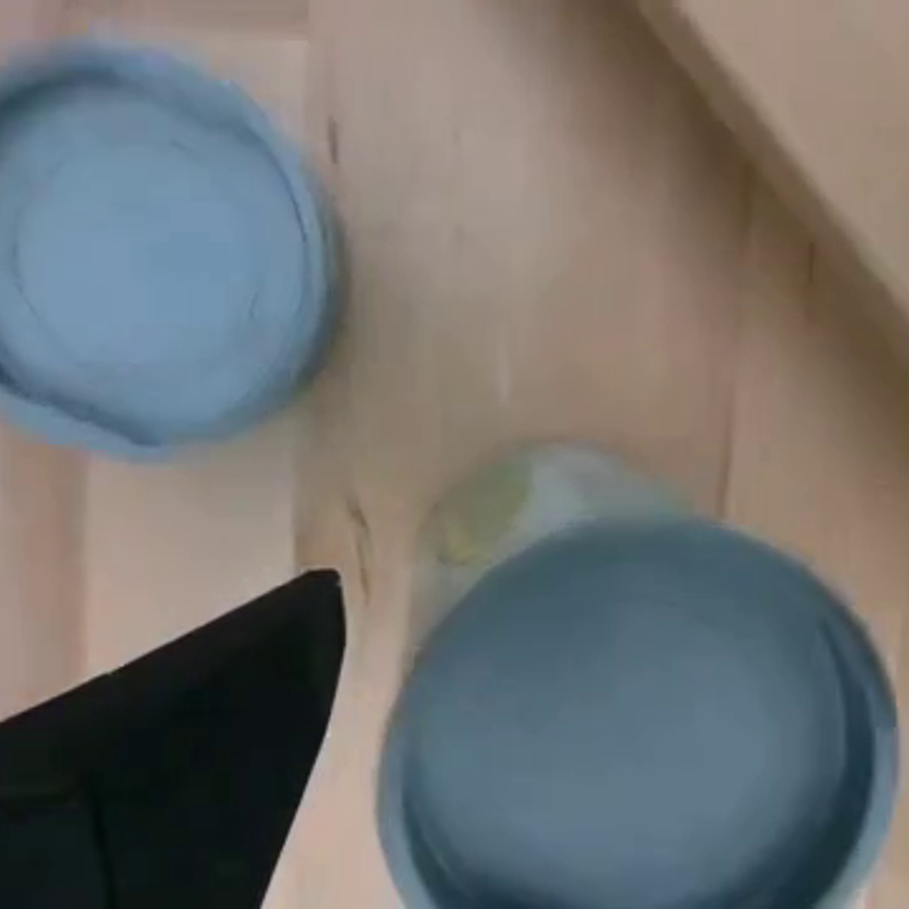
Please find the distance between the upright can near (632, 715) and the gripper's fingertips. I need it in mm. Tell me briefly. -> The upright can near (632, 715) lies roughly 16 mm from the fingertips.
